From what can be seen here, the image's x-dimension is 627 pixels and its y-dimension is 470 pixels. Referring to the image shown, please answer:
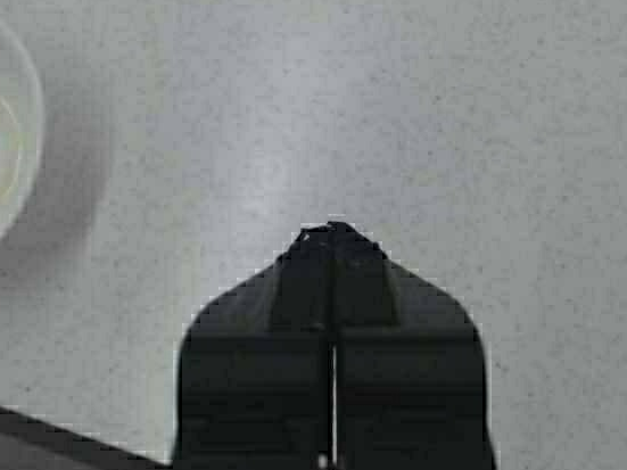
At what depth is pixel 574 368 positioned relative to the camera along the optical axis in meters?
0.33

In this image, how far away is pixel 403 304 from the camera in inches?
3.62

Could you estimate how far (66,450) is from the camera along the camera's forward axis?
1.26m

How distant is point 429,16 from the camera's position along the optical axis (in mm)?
363

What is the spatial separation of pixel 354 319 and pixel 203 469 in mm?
24

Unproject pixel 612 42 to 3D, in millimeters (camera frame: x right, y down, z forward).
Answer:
(144, -93, 341)

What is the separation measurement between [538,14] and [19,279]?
299 millimetres

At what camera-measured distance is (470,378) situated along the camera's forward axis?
8.2 cm

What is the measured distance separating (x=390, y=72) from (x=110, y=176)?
0.16 metres

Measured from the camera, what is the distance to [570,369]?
328 mm

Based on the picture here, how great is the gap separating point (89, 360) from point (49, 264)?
55 millimetres

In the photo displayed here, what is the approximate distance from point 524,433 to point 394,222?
0.12 meters

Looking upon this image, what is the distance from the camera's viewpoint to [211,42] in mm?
387

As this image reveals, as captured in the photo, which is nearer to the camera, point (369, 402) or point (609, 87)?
point (369, 402)

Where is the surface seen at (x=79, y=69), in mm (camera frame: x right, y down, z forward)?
(-127, -90, 401)

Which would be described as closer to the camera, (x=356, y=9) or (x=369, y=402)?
(x=369, y=402)

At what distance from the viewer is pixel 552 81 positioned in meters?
0.34

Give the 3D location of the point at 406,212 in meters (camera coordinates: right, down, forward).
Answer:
(0.045, -0.011, 0.354)

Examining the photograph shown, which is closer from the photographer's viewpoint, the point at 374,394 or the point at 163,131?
the point at 374,394

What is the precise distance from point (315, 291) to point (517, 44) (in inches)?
11.49

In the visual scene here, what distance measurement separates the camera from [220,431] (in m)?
0.08
